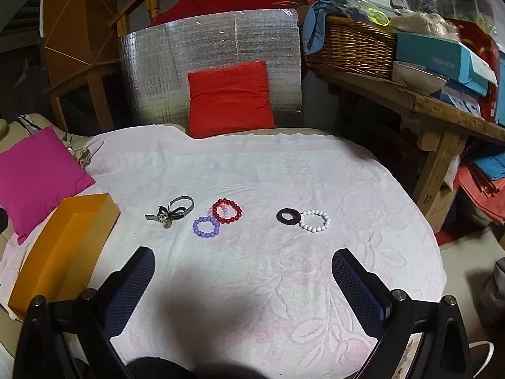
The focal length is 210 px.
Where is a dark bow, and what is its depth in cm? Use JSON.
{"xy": [169, 214], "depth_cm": 45.7}
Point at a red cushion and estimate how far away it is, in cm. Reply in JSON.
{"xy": [229, 99], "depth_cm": 95.1}
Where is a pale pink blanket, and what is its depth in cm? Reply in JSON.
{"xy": [255, 167], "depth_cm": 59.6}
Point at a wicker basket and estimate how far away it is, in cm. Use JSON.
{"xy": [349, 46], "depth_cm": 56.5}
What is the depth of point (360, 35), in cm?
51.9
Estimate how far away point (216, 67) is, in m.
1.004
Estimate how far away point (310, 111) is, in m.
1.127
